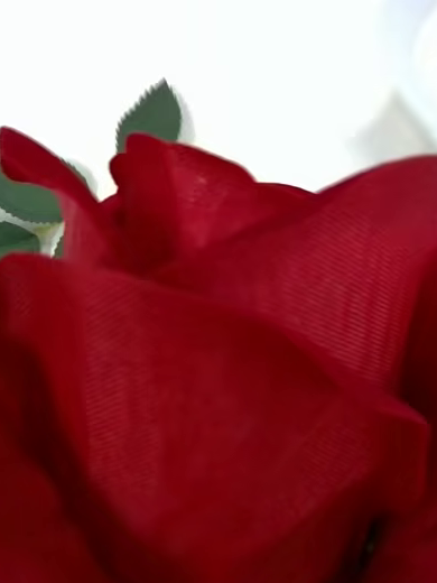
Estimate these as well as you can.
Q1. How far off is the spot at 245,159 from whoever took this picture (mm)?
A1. Looks like 203 mm.

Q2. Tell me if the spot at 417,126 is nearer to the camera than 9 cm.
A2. no

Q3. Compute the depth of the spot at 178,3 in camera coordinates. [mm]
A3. Depth: 195 mm.

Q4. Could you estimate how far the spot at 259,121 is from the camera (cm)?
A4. Its depth is about 20.0 cm.

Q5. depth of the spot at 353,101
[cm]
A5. 19.8 cm, roughly.

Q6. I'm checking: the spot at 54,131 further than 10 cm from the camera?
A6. yes

